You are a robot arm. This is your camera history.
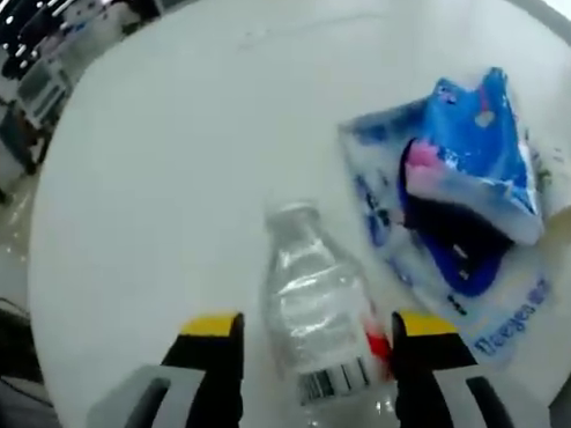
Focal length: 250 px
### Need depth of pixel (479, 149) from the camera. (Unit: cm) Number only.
11.4

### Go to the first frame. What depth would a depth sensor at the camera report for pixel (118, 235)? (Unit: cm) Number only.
19.3

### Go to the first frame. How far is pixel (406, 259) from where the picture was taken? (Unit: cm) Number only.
13.9

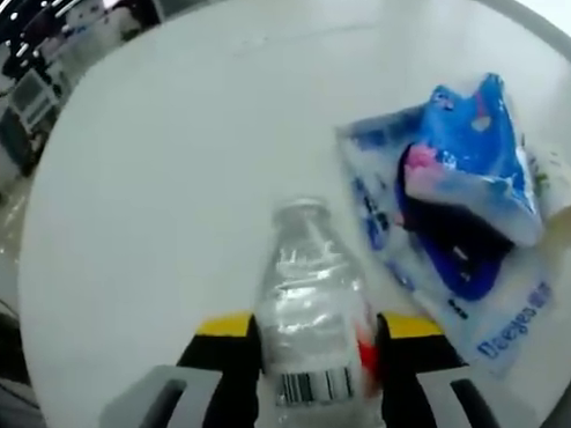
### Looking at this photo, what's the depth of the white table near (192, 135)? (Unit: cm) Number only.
22.8

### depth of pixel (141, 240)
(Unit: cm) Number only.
17.7

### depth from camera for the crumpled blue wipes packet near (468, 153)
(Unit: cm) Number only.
12.1

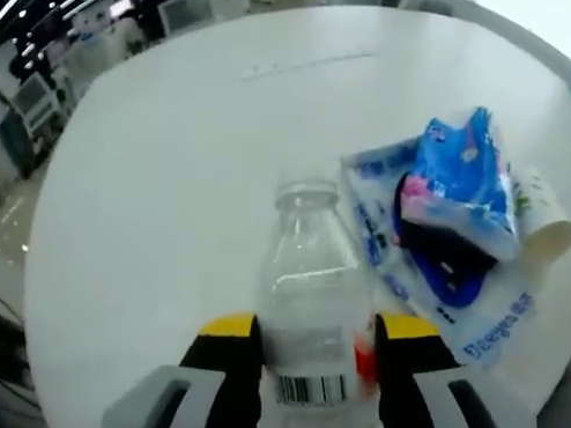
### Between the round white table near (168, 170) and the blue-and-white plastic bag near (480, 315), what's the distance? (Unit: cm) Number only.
33.2

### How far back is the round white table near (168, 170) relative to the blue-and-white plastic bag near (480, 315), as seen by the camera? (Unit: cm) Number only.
12.1

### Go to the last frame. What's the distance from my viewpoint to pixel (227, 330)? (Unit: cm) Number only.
8.9

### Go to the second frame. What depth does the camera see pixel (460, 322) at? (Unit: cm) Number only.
11.0

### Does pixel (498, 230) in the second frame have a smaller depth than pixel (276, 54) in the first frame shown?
yes

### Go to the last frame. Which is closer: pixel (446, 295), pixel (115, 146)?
pixel (446, 295)

